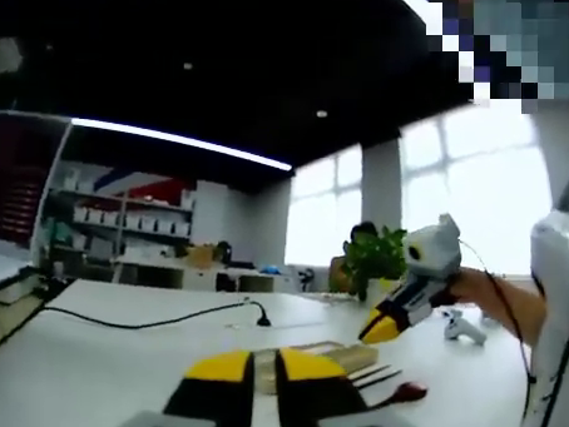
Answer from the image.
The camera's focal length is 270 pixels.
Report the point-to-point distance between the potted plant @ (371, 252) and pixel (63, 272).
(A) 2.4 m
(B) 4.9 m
B
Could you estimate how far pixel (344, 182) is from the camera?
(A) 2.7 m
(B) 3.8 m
B
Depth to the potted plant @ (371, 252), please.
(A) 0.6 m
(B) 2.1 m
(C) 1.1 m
C
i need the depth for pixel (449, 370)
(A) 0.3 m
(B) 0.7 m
A
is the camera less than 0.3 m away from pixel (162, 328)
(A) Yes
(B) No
B
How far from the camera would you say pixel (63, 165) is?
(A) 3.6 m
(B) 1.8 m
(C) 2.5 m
A
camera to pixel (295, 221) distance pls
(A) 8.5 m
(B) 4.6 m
B
